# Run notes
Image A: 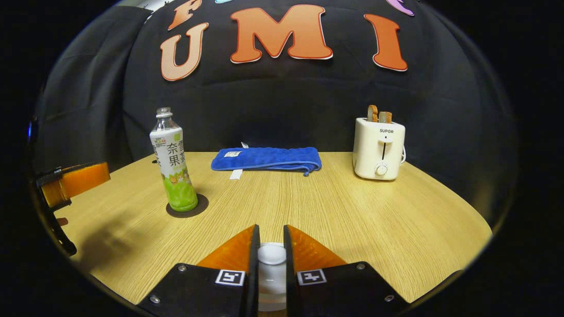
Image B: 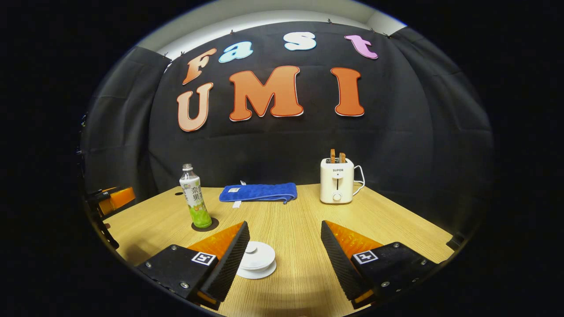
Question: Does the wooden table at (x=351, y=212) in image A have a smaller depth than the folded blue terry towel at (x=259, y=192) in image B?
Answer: yep

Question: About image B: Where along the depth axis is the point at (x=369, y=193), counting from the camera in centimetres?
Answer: 53.5

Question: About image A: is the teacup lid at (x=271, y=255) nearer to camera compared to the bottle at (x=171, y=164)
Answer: yep

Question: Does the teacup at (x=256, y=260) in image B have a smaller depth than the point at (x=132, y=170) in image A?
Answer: yep

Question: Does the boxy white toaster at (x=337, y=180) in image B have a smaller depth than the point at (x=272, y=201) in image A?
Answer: nope

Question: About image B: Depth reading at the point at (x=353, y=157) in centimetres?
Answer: 69.3

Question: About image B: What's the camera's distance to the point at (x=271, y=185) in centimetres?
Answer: 68.9

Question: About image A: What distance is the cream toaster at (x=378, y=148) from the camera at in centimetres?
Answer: 36.6

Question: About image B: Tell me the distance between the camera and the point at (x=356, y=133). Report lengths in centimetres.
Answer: 66.3

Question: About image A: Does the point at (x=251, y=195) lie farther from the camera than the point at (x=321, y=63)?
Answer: nope

